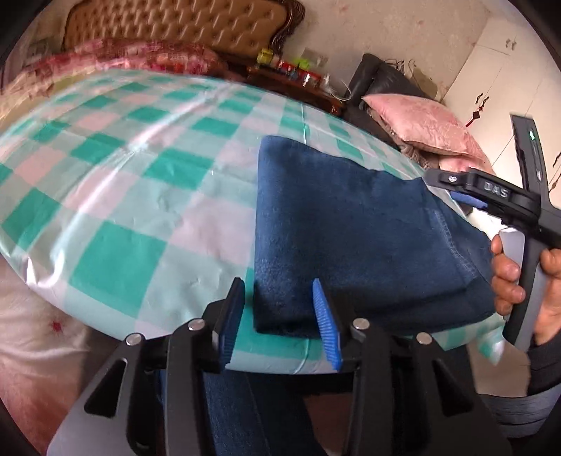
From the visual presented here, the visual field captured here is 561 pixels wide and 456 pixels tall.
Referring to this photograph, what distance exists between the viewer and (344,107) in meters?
1.02

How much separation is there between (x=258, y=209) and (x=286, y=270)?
59mm

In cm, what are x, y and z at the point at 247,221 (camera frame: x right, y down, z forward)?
(-2.6, -0.7, 17.0)

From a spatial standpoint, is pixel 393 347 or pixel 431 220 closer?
pixel 393 347

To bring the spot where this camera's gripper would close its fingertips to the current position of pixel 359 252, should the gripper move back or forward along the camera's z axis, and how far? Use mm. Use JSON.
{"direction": "forward", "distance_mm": 41}

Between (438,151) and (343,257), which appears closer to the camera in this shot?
(343,257)

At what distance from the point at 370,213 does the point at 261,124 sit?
0.22 meters

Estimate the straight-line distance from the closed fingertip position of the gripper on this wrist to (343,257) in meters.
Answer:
0.06

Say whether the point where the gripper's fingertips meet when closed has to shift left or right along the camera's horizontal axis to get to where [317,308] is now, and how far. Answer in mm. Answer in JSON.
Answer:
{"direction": "right", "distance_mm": 20}

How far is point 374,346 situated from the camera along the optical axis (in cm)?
6.2

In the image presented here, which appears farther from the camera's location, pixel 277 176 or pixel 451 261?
pixel 451 261

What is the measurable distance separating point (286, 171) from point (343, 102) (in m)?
1.18

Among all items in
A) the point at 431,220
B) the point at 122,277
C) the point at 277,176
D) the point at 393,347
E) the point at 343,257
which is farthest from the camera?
the point at 431,220

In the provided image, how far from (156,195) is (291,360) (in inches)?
6.14

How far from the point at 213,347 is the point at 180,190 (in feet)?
0.45

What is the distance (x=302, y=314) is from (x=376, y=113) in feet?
3.65

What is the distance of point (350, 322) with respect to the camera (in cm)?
7.8

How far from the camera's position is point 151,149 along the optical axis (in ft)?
0.62

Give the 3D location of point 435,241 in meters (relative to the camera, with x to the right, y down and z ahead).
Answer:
(0.218, 0.014, 0.245)

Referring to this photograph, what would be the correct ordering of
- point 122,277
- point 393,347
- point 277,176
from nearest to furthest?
1. point 393,347
2. point 122,277
3. point 277,176

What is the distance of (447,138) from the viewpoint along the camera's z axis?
67.7 centimetres

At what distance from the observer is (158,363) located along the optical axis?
60mm

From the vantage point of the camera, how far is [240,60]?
3.271ft

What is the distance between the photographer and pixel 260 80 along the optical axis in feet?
2.91

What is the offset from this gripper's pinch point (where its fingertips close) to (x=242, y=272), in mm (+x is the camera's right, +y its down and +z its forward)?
(-24, -8, 8)

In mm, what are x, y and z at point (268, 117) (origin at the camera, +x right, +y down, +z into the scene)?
(-19, -201, 348)

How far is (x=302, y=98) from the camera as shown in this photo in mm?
968
